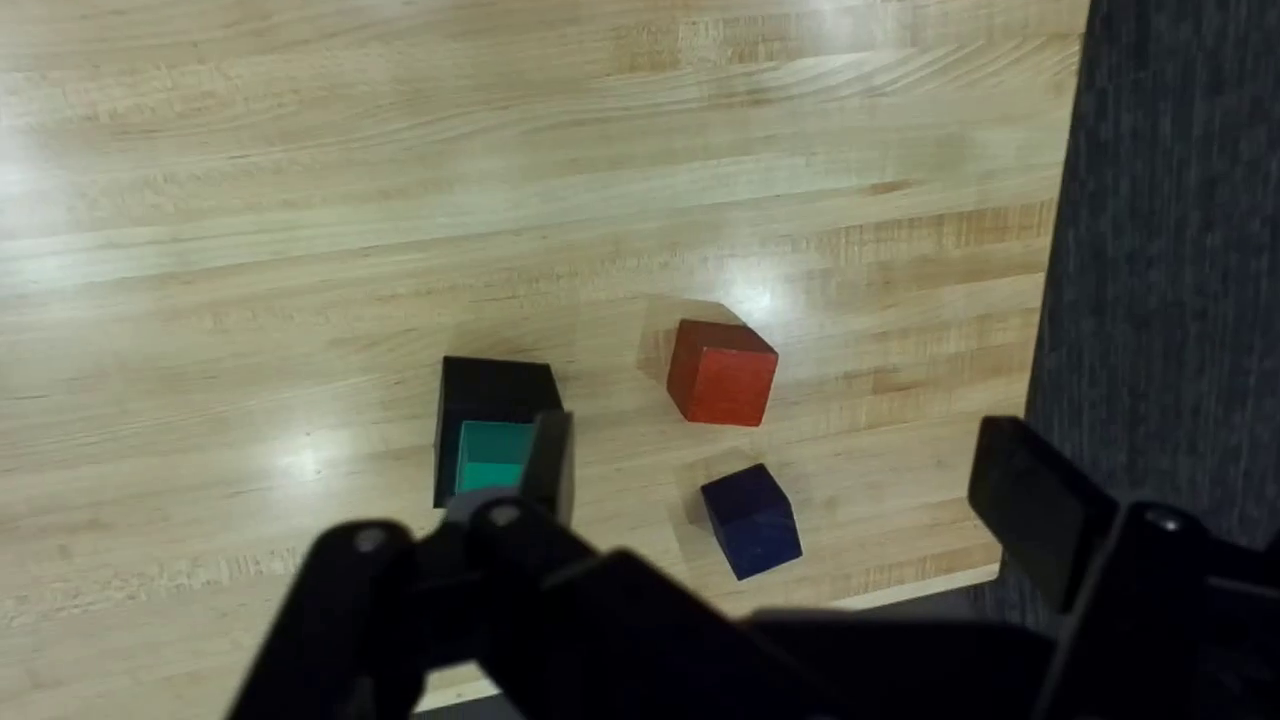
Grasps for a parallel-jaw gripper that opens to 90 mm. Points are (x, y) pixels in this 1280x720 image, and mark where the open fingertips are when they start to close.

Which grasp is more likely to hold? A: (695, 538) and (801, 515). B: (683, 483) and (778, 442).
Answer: A

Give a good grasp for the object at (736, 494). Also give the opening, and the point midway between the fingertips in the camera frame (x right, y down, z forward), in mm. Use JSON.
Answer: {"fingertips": [[701, 536], [793, 498]], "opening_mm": 71, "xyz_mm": [76, 112, 524]}

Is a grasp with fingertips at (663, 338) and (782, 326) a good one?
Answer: Yes

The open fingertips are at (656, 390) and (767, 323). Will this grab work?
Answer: Yes

